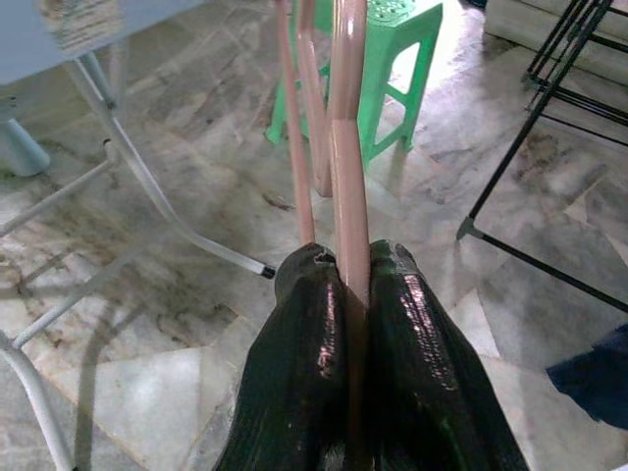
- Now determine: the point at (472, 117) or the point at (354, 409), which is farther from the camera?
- the point at (472, 117)
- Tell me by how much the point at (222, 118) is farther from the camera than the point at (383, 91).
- ~30.8cm
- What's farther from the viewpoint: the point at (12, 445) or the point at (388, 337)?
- the point at (12, 445)
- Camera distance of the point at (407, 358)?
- ~6.0cm
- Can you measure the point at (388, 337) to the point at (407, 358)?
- ~0.5cm
